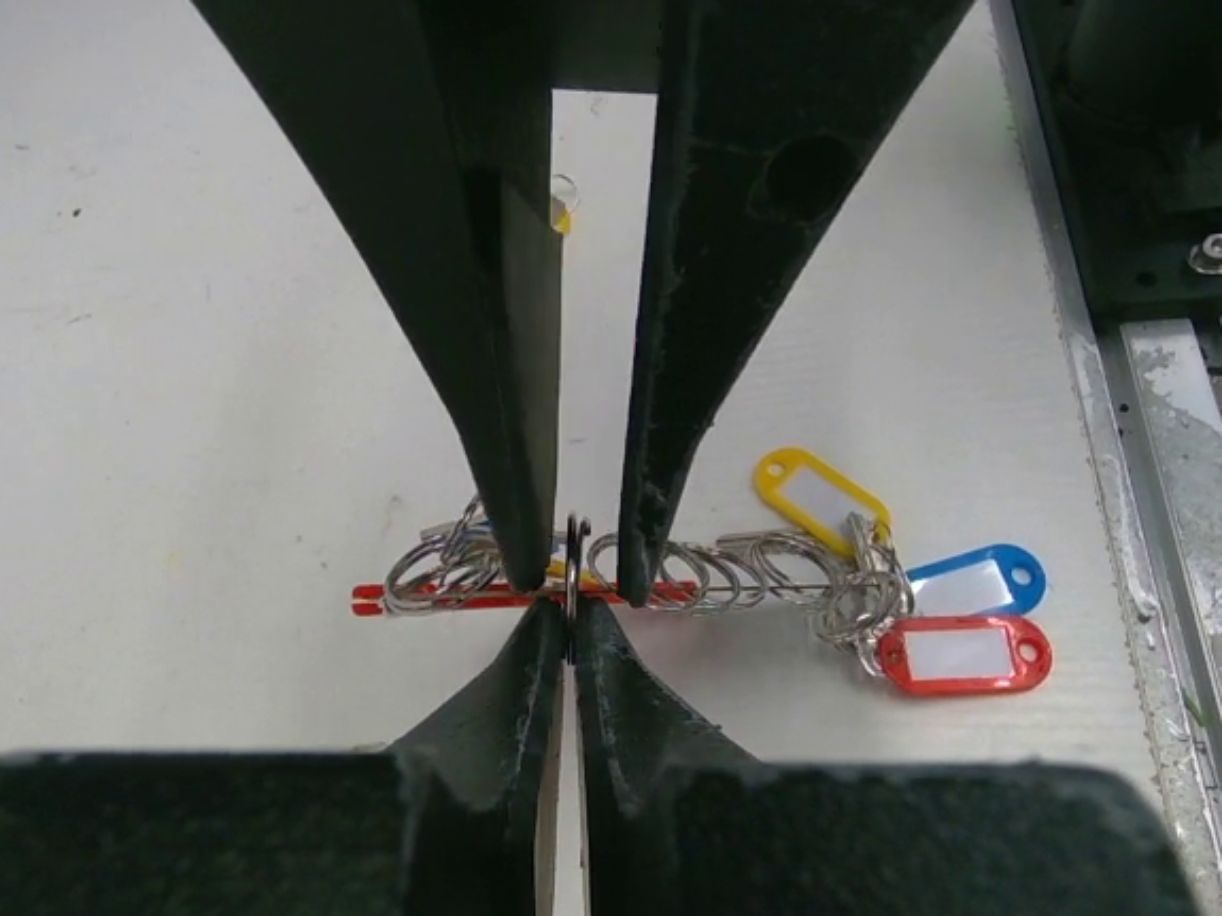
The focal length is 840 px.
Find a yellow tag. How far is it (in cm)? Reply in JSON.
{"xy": [793, 479], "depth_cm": 27.8}
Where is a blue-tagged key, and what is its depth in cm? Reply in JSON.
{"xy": [1002, 579], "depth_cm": 24.8}
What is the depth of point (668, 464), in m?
0.105
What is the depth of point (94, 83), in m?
0.474
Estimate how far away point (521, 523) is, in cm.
11.9
